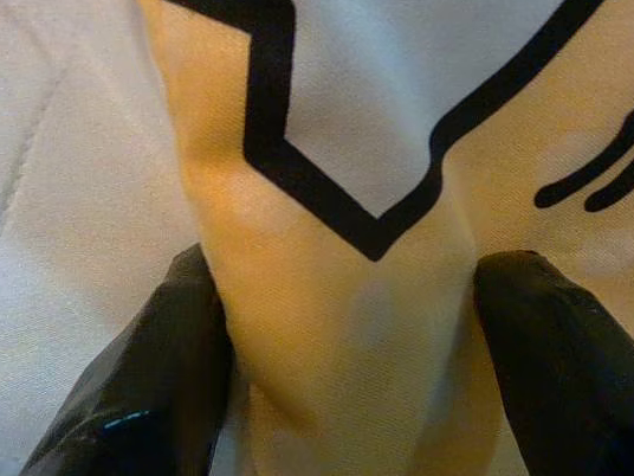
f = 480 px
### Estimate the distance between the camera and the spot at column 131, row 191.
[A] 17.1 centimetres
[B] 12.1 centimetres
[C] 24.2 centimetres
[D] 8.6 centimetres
D

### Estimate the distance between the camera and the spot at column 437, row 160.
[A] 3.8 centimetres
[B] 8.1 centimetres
B

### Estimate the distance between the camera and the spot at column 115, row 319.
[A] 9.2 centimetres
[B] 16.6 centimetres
A

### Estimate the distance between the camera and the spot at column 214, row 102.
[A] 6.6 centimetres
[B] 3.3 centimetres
A

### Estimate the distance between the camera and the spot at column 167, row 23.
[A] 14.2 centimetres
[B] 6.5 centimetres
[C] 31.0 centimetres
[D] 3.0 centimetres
B

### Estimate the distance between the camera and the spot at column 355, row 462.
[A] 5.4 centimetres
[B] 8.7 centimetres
B

